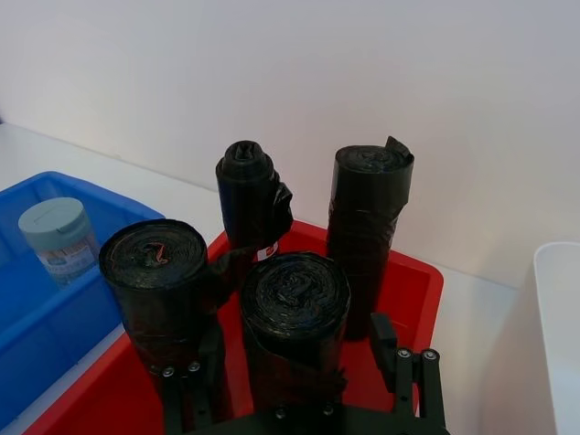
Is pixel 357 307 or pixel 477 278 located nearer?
pixel 357 307

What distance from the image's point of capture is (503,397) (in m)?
0.22

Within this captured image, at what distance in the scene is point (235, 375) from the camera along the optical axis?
0.929 feet

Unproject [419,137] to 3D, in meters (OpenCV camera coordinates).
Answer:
(0.112, -0.069, 0.312)

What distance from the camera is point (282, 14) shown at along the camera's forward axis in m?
0.30

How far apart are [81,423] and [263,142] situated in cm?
28.9

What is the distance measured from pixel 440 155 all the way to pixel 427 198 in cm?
4.6

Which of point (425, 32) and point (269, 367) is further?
point (425, 32)

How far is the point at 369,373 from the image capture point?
28.1 cm

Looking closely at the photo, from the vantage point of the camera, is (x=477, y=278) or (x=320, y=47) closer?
(x=320, y=47)

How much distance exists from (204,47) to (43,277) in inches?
10.93

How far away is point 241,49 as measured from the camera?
0.34 meters

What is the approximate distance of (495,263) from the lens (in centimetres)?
34.7

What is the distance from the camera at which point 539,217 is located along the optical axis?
1.002 ft

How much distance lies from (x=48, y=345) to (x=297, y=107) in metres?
0.28

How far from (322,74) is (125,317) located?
0.26 meters

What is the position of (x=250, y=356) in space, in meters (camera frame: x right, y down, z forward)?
(-0.015, 0.054, 0.139)

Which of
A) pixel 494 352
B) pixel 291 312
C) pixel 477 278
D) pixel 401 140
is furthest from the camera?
pixel 477 278

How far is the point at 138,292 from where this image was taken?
0.14 m

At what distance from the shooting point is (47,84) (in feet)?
1.66

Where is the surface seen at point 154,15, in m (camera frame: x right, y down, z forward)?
(-0.137, -0.205, 0.360)

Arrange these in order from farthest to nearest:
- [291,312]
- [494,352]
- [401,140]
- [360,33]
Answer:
[401,140] → [360,33] → [494,352] → [291,312]

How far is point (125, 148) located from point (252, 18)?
29.0 cm
